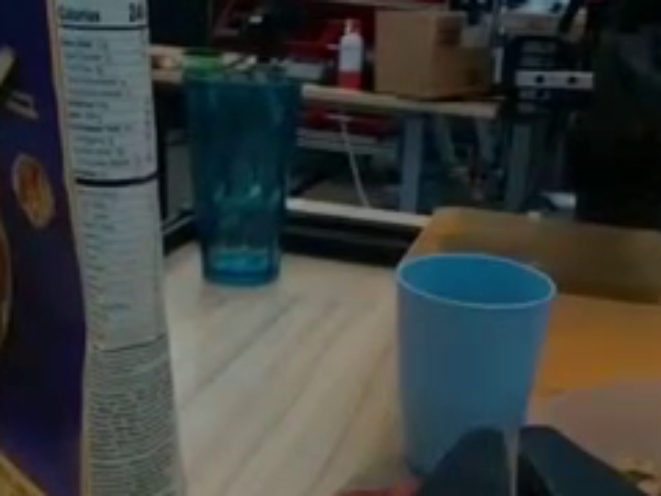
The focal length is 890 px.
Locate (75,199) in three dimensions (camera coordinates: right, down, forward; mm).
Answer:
(-82, -15, 308)

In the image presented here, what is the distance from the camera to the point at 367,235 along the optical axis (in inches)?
33.16

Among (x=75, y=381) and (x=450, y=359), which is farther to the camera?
(x=450, y=359)

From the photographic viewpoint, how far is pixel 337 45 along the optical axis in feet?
10.965

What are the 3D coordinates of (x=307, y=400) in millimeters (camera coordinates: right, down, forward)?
(-13, 93, 543)

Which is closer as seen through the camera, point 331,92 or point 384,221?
point 384,221

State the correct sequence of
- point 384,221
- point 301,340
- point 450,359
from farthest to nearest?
point 384,221
point 301,340
point 450,359

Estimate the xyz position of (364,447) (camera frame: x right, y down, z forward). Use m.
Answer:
(0.020, 0.111, 0.492)

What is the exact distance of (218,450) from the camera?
0.484 meters

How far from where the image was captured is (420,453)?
1.495 ft

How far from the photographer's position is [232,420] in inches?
20.33

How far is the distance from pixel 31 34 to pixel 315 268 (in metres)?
0.507

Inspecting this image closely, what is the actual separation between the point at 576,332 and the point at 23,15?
1.231 ft

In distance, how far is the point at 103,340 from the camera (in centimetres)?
32.3

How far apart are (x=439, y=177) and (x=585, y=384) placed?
308.6 cm

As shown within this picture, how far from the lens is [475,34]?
9.703 ft

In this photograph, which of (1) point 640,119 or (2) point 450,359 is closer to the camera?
(2) point 450,359

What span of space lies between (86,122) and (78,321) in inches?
2.84

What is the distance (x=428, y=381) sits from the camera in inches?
17.07

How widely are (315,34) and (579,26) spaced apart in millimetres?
3199

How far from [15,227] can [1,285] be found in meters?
0.033

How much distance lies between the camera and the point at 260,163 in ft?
2.343

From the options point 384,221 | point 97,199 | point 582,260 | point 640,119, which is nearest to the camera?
point 97,199
